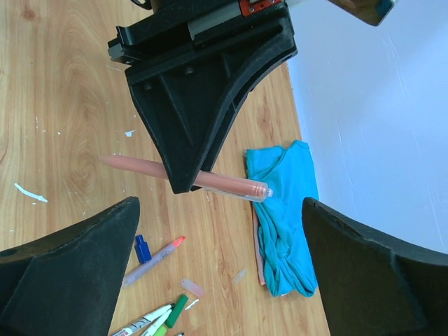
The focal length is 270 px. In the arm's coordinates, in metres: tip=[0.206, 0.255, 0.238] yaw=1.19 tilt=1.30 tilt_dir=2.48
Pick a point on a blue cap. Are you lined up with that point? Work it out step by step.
Blue cap: pixel (142, 248)
Where the gripper would land if it went straight down: (71, 227)
Offset right in the image ≈ 0.081 m
Offset up in the image ≈ -0.020 m
Image right, in the arm's axes = (cos(yaw), sin(yaw)) = (cos(1.19), sin(1.19)) = (0.372, 0.928)
Image up, in the arm's axes = (-sin(yaw), cos(yaw)) = (-0.928, 0.372)
Move = offset right * image right + offset up * image up = 0.081 * (0.372, 0.928) + (-0.020) * (-0.928, 0.372) = (0.049, 0.068) m
Target = tip + move = (0.206, 0.255) + (0.049, 0.068) = (0.255, 0.323) m
Distance to move = sqrt(0.049^2 + 0.068^2) = 0.084 m
Lined up (within 0.02 m)? 0.084 >= 0.02, so no
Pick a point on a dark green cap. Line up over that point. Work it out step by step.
Dark green cap: pixel (170, 322)
Where the gripper would land if it went straight down: (71, 227)
Offset right in the image ≈ 0.130 m
Offset up in the image ≈ -0.109 m
Image right, in the arm's axes = (cos(yaw), sin(yaw)) = (cos(1.19), sin(1.19)) = (0.372, 0.928)
Image up, in the arm's axes = (-sin(yaw), cos(yaw)) = (-0.928, 0.372)
Move = offset right * image right + offset up * image up = 0.130 * (0.372, 0.928) + (-0.109) * (-0.928, 0.372) = (0.150, 0.080) m
Target = tip + move = (0.206, 0.255) + (0.150, 0.080) = (0.356, 0.335) m
Distance to move = sqrt(0.150^2 + 0.080^2) = 0.170 m
Already lined up (within 0.02 m)? 0.170 >= 0.02, so no
